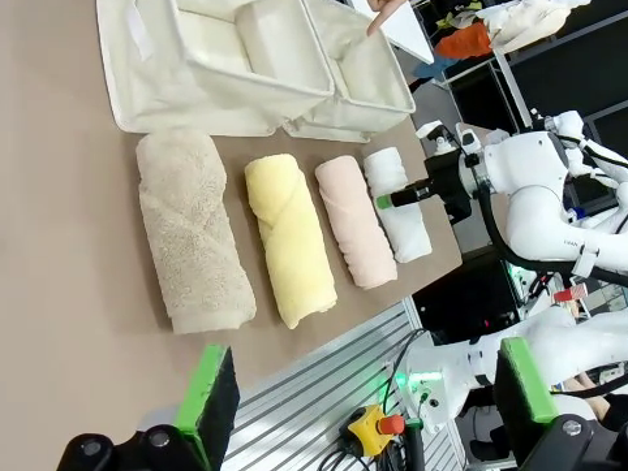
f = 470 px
Operator: In an upside-down mirrored copy of this picture, flipped only top to bottom, which half holds the tan towel at pixel (206, 286): left or right? Answer in JSON.
Robot: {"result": "left"}
Operator: To drag the tan towel at pixel (206, 286) toward the centre of the photo, which way should it be pulled, right or left? Answer in JSON.
Robot: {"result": "right"}
